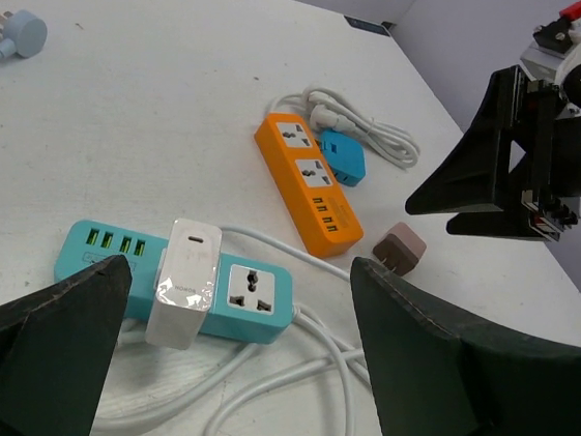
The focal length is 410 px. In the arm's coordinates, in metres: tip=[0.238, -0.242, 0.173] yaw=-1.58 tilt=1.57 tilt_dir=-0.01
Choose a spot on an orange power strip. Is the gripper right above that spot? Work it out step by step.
Orange power strip: pixel (328, 227)
Spot straight below the gripper: (135, 387)
Error right in the picture ≈ 0.141 m
Error up in the picture ≈ 0.151 m
Picture right, in the arm's axes = (cos(yaw), sin(yaw)) = (cos(-1.58), sin(-1.58)) = (-0.009, -1.000)
Picture up, in the arm's axes = (-sin(yaw), cos(yaw)) = (1.000, -0.009)
Move = error right × picture right + error up × picture up = 0.141 × (-0.009, -1.000) + 0.151 × (1.000, -0.009) = (0.150, -0.142) m
Goal = tip + move = (0.238, -0.242) + (0.150, -0.142) = (0.388, -0.384) m
Length of the move = √(0.150² + (-0.142)²) = 0.207 m
Lined up (within 0.02 m)? 0.207 ≥ 0.02, so no
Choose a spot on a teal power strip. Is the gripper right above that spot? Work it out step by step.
Teal power strip: pixel (91, 240)
Spot straight below the gripper: (135, 387)
Error right in the picture ≈ -0.052 m
Error up in the picture ≈ 0.078 m
Picture right, in the arm's axes = (cos(yaw), sin(yaw)) = (cos(-1.58), sin(-1.58)) = (-0.009, -1.000)
Picture up, in the arm's axes = (-sin(yaw), cos(yaw)) = (1.000, -0.009)
Move = error right × picture right + error up × picture up = -0.052 × (-0.009, -1.000) + 0.078 × (1.000, -0.009) = (0.078, 0.051) m
Goal = tip + move = (0.238, -0.242) + (0.078, 0.051) = (0.316, -0.191) m
Length of the move = √(0.078² + 0.051²) = 0.093 m
Lined up (within 0.02 m)? 0.093 ≥ 0.02, so no
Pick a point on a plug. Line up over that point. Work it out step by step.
Plug: pixel (23, 31)
Spot straight below the gripper: (135, 387)
Error right in the picture ≈ -0.157 m
Error up in the picture ≈ 0.264 m
Picture right, in the arm's axes = (cos(yaw), sin(yaw)) = (cos(-1.58), sin(-1.58)) = (-0.009, -1.000)
Picture up, in the arm's axes = (-sin(yaw), cos(yaw)) = (1.000, -0.009)
Move = error right × picture right + error up × picture up = -0.157 × (-0.009, -1.000) + 0.264 × (1.000, -0.009) = (0.265, 0.155) m
Goal = tip + move = (0.238, -0.242) + (0.265, 0.155) = (0.503, -0.087) m
Length of the move = √(0.265² + 0.155²) = 0.307 m
Lined up before moving (within 0.02 m)? 0.307 ≥ 0.02, so no
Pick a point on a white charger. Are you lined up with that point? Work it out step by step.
White charger: pixel (189, 274)
Spot straight below the gripper: (135, 387)
Error right in the picture ≈ 0.000 m
Error up in the picture ≈ 0.031 m
Picture right, in the arm's axes = (cos(yaw), sin(yaw)) = (cos(-1.58), sin(-1.58)) = (-0.009, -1.000)
Picture up, in the arm's axes = (-sin(yaw), cos(yaw)) = (1.000, -0.009)
Move = error right × picture right + error up × picture up = 0.000 × (-0.009, -1.000) + 0.031 × (1.000, -0.009) = (0.031, 0.000) m
Goal = tip + move = (0.238, -0.242) + (0.031, 0.000) = (0.269, -0.242) m
Length of the move = √(0.031² + 0.000²) = 0.031 m
Lined up (within 0.02 m)? 0.031 ≥ 0.02, so no
